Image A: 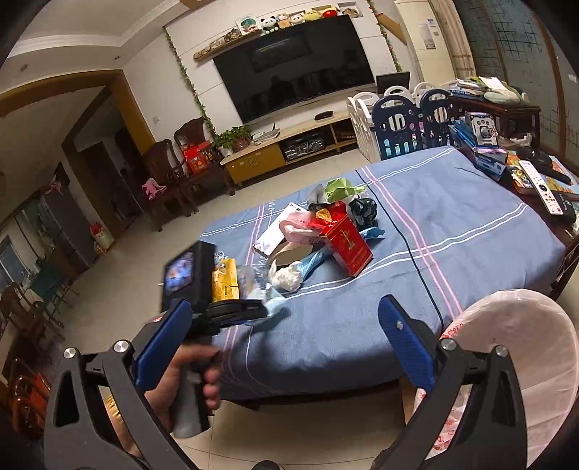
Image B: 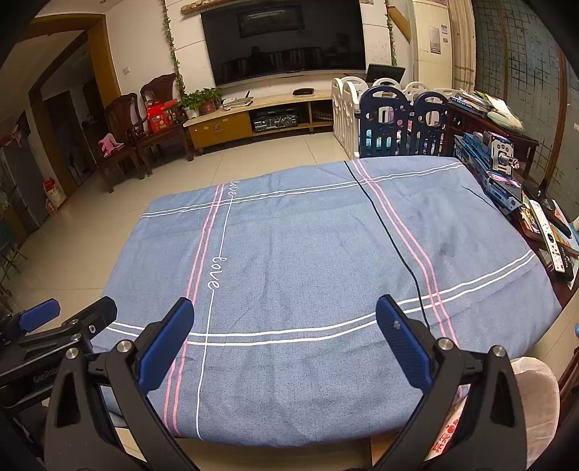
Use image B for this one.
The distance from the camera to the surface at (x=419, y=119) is 3.7 ft.
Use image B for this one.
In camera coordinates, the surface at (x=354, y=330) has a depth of 0.8 ft.
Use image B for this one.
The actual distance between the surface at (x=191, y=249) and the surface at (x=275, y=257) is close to 0.5 ft.
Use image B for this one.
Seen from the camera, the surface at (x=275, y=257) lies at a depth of 1.1 ft.
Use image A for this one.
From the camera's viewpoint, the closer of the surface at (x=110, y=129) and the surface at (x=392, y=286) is the surface at (x=392, y=286).
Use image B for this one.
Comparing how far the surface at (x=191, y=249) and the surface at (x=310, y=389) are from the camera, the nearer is the surface at (x=310, y=389).
